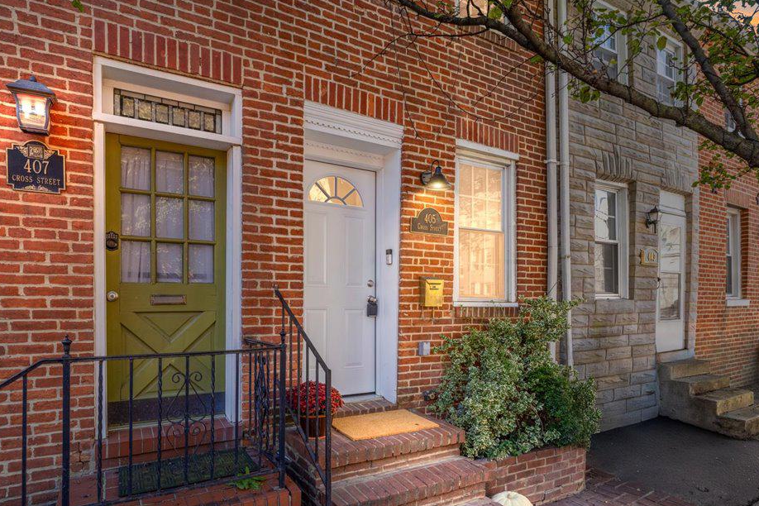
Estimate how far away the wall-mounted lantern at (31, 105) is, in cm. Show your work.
Edge pixels: (32, 75), (31, 133)
Actual size ≈ 35.1 cm
Size in the image = √((32 − 31)² + (133 − 75)²) = 58 px
Focal length ≈ 470 px
Depth = focal length × actual size ÷ size in the image = 470 × 35.1 ÷ 58 = 284.4 cm
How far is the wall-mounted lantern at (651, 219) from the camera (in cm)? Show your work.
Edge pixels: (655, 205), (649, 230)
Actual size ≈ 34.1 cm
Size in the image = √((655 − 649)² + (230 − 205)²) = 26 px
Depth = focal length × actual size ÷ size in the image = 470 × 34.1 ÷ 26 = 616.4 cm
